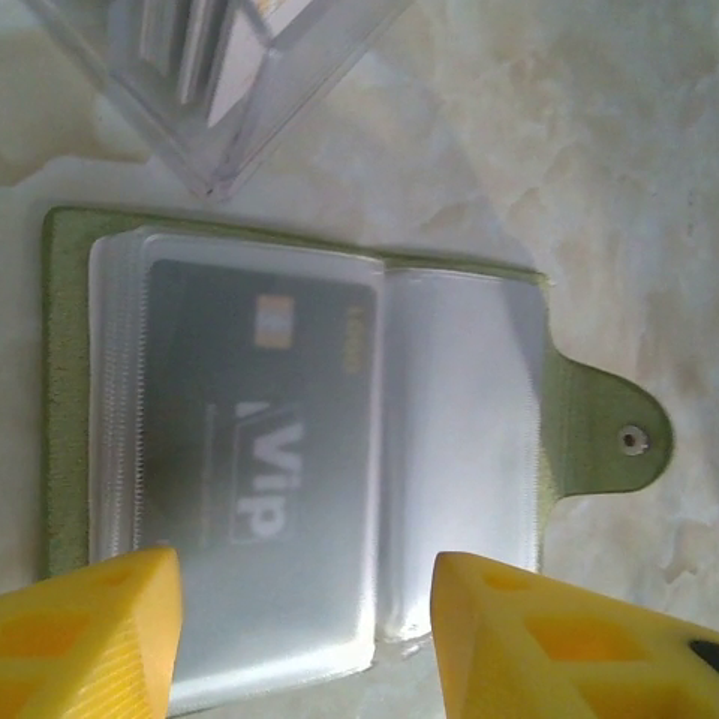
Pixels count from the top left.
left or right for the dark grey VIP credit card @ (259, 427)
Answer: left
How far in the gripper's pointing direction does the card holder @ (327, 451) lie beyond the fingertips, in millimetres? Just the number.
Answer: 44
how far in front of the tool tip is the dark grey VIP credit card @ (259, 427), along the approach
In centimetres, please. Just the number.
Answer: 3.8
